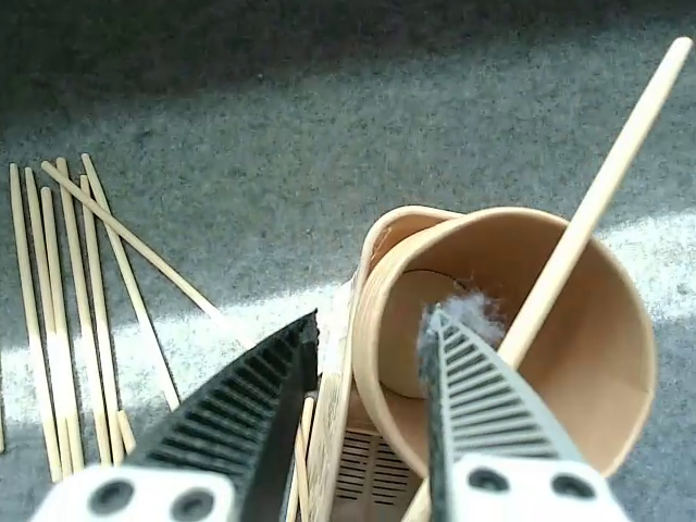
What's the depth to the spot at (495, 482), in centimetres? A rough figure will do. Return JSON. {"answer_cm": 8}
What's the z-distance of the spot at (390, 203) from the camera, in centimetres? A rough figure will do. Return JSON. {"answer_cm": 37}
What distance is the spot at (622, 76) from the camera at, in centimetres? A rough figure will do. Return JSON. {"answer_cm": 36}
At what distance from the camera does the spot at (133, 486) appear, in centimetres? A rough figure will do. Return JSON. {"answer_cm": 7}
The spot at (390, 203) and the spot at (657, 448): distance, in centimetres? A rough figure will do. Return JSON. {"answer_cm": 22}
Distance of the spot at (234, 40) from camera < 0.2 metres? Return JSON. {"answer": false}
